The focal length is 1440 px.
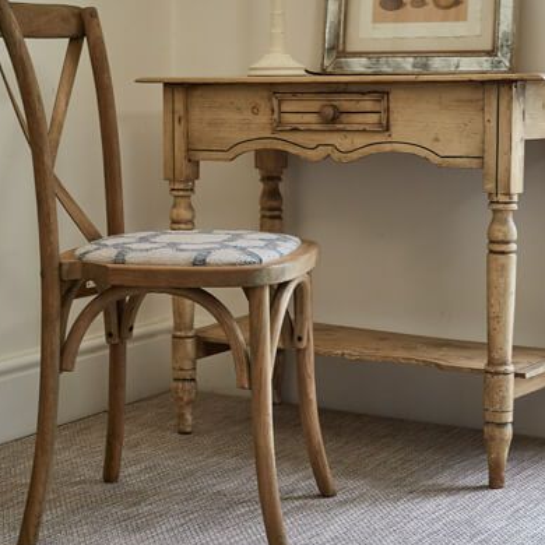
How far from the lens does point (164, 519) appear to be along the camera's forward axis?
8.57 ft

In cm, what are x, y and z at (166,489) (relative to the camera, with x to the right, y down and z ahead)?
(-21, 43, 280)

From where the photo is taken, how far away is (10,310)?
323 centimetres

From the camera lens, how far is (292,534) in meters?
2.53

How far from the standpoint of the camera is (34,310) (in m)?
3.29

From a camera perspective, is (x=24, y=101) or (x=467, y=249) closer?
(x=24, y=101)

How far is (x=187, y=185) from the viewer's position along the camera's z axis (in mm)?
3151

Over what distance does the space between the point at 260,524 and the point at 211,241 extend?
0.53 meters

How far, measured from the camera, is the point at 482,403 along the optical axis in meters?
3.26

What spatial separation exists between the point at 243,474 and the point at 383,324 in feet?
2.21

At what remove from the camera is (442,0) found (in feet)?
10.6

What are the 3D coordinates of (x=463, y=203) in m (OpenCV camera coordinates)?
(0.43, -0.16, 3.29)

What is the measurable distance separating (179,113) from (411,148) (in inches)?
22.2

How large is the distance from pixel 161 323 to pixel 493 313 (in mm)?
1174

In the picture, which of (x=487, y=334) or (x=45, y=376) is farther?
(x=487, y=334)

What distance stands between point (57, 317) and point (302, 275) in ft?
1.39

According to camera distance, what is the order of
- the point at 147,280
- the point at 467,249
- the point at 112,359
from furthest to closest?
the point at 467,249 > the point at 112,359 > the point at 147,280

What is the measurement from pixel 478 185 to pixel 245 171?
2.04 ft

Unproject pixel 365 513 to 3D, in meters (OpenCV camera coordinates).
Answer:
(0.17, 0.45, 2.66)

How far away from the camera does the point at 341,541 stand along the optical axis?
250cm

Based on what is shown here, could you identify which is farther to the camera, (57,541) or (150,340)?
(150,340)

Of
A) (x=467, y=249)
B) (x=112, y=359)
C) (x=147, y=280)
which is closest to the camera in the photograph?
(x=147, y=280)

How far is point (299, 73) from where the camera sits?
3237 mm
